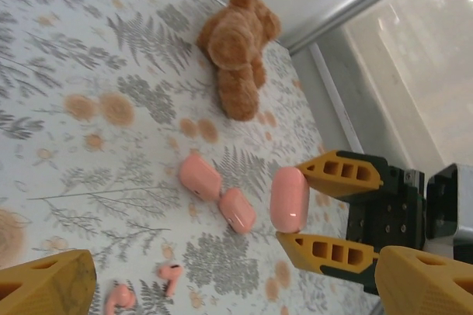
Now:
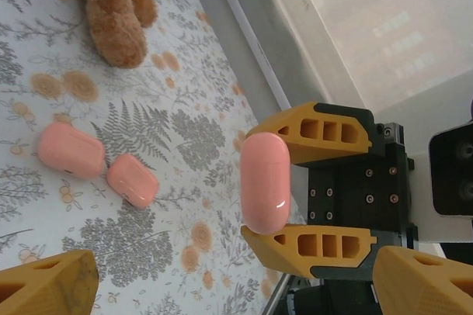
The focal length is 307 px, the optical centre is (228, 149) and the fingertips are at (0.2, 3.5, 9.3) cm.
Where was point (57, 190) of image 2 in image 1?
[187, 205]
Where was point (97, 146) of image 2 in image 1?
[216, 177]
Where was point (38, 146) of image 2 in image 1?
[180, 170]
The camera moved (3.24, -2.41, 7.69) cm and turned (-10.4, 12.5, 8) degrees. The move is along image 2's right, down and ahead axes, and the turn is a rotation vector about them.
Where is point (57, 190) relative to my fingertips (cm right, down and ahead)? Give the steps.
Same point in image 1: (187, 205)
Lens distortion: small
With the camera's turn undone = (187, 205) rotated by (10.4, -12.5, -8) degrees = (122, 160)
Shift in x = 122 - 57 = 65 px
Pixels from centre = 122 - 228 = -106 px
Depth = (focal length × move right - pixels from centre × move ahead) / shift = (307 × 3.24 - (-106) × 7.69) / 65 = (994.68 - (-815.14)) / 65 = 1809.82 / 65 = 27.8 cm
Right of the camera ≈ -15.7 cm
Down from the camera ≈ 3.7 cm
Offset = (right, down, depth) - fingertips = (-15.7, 3.7, 27.8) - (0.2, 3.5, 9.3) = (-15.9, 0.2, 18.5) cm
Would the fingertips close on that exact spot? no
